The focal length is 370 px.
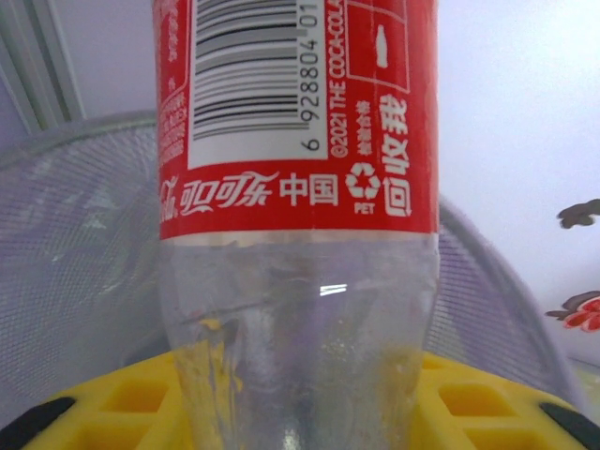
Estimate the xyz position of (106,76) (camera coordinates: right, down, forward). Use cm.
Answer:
(-16.0, -12.2, 30.1)

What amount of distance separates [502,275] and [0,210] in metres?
0.214

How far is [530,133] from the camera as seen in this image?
26.7 centimetres

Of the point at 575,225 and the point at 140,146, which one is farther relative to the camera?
the point at 575,225

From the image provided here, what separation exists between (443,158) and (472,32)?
0.100 meters

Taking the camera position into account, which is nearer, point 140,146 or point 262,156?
point 262,156

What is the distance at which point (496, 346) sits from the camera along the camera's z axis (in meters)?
0.164

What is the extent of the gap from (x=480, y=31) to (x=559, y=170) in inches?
5.33

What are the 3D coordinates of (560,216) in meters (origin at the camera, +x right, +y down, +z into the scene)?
(0.228, -0.008, 0.320)

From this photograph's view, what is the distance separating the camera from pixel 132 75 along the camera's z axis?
11.65 inches

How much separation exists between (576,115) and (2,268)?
1.110 feet

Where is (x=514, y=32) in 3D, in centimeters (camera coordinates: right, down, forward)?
(12.9, -11.6, 21.9)

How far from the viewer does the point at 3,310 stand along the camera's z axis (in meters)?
0.149

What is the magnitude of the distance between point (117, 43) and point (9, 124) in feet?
0.389

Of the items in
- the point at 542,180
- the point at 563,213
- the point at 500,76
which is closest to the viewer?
the point at 500,76

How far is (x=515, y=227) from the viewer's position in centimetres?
34.2

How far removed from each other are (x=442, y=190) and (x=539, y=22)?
0.476 ft

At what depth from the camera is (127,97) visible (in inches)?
12.38

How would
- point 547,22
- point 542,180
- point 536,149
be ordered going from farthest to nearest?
point 542,180 → point 536,149 → point 547,22

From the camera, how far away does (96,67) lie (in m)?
0.297

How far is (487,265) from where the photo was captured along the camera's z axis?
17.2 centimetres

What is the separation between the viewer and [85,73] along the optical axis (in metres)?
0.303

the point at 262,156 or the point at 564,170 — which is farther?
the point at 564,170
